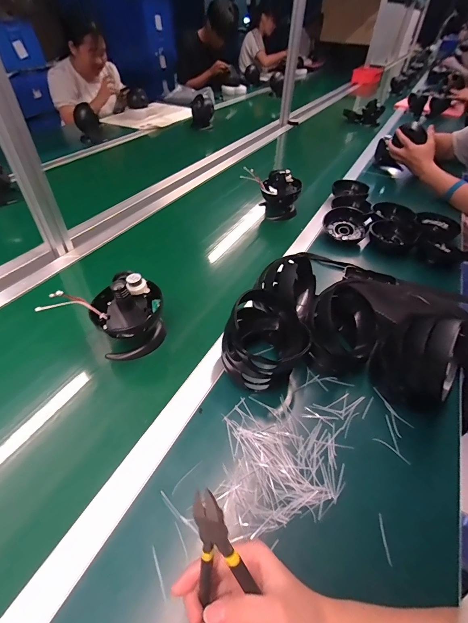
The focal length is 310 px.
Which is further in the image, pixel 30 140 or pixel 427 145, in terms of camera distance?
pixel 427 145

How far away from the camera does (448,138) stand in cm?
120.0

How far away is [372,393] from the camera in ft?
1.58

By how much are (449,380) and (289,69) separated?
1.67 meters

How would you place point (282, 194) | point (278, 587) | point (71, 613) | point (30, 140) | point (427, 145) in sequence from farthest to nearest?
point (427, 145)
point (282, 194)
point (30, 140)
point (71, 613)
point (278, 587)

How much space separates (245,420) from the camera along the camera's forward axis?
442 mm

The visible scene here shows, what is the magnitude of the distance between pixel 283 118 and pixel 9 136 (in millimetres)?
1409

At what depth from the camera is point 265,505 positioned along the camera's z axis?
1.195 ft

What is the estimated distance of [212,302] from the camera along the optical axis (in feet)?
4.14

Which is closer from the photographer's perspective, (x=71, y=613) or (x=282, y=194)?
(x=71, y=613)

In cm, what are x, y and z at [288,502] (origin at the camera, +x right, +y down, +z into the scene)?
(6.6, 22.9, 36.9)

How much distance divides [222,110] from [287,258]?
219.1 cm

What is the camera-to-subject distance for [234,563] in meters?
0.22

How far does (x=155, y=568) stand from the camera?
32.0 centimetres

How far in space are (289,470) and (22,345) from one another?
0.76 metres

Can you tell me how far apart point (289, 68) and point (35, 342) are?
5.419 ft

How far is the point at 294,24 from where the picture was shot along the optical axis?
137.8 cm

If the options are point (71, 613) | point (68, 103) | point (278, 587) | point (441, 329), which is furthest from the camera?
point (68, 103)

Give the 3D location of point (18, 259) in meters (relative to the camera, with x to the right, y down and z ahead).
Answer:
(-0.509, -0.122, 0.727)

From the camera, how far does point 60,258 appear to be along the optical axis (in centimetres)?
73.0

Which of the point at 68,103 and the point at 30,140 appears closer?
the point at 30,140

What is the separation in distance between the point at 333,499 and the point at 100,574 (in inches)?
10.43

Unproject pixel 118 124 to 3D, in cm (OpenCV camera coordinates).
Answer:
(-64.6, -105.0, 172.6)
